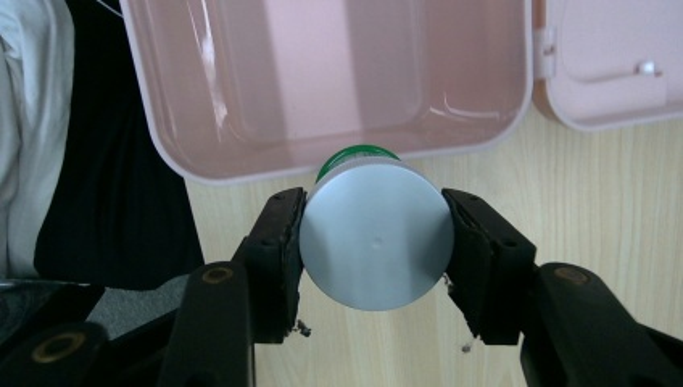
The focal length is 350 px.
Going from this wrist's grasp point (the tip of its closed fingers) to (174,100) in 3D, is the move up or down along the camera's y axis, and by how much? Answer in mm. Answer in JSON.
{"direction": "up", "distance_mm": 48}

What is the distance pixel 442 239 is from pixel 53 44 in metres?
0.347

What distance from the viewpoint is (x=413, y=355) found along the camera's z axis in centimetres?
32.0

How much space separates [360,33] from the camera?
256 mm

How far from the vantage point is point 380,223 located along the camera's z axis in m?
0.074

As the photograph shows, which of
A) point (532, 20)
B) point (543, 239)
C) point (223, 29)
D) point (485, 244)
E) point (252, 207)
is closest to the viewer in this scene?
point (485, 244)

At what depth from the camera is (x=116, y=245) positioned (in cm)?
34.2

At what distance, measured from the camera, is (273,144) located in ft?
0.883

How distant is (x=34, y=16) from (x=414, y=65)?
0.946 feet

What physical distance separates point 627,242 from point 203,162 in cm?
35.6

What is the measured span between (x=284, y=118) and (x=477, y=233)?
0.702 feet

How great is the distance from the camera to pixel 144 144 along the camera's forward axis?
330 millimetres

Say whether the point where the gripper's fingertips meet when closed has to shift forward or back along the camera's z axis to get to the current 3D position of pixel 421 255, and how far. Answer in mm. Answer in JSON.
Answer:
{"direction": "back", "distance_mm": 36}

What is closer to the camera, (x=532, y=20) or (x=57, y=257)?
(x=532, y=20)

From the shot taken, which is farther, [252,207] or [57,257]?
[57,257]

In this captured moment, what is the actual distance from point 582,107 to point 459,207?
14.3cm

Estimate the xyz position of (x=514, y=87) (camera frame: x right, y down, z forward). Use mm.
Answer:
(76, -46, 152)

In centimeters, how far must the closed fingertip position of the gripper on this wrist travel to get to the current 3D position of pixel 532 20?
11.1

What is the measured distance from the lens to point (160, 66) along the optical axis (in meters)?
0.148

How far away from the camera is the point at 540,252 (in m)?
0.306

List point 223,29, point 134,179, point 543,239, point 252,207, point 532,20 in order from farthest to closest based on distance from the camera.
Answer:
point 134,179 → point 543,239 → point 252,207 → point 223,29 → point 532,20

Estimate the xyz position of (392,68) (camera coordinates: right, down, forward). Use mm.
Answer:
(39, -93, 263)

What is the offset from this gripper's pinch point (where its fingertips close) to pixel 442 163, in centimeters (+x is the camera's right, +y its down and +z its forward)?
(7.3, -3.0, 17.0)

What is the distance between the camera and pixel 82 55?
297mm

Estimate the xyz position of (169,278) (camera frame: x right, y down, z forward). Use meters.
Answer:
(-0.188, 0.094, 0.383)

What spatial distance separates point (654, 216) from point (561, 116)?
23.7 cm

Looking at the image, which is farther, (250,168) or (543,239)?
(543,239)
